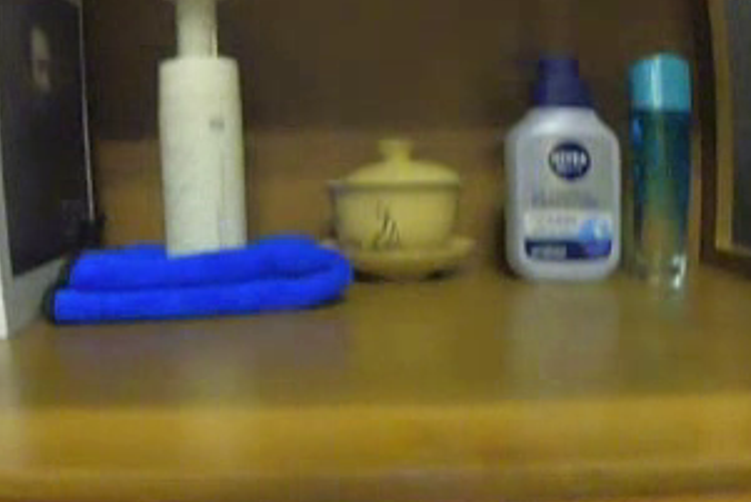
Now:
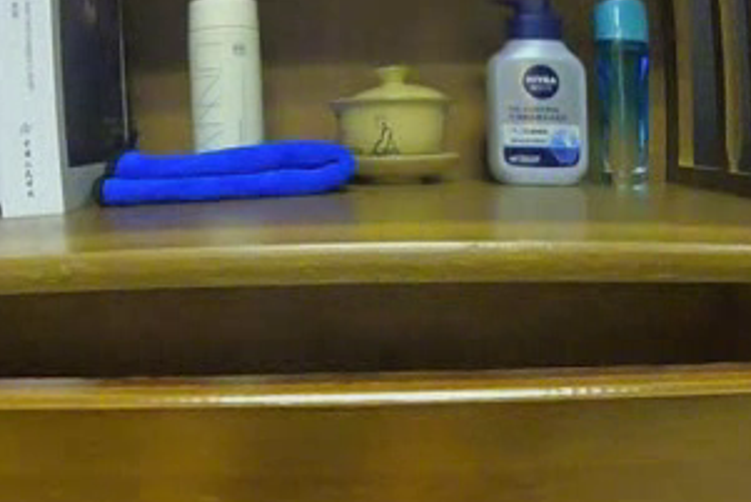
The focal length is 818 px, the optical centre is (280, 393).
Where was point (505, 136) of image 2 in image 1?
[526, 223]
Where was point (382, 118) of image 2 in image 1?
[384, 206]
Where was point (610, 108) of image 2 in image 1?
[646, 190]
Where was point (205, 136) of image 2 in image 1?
[179, 227]
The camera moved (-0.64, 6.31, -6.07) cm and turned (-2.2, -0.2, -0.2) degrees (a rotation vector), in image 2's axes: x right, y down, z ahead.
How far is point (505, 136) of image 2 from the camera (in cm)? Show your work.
In image 1: (526, 223)
Lens distortion: too large to triangulate
Depth by eye ≈ 46.1 cm
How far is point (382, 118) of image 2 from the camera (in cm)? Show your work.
In image 1: (384, 206)
Lens distortion: too large to triangulate
Depth by eye ≈ 45.7 cm
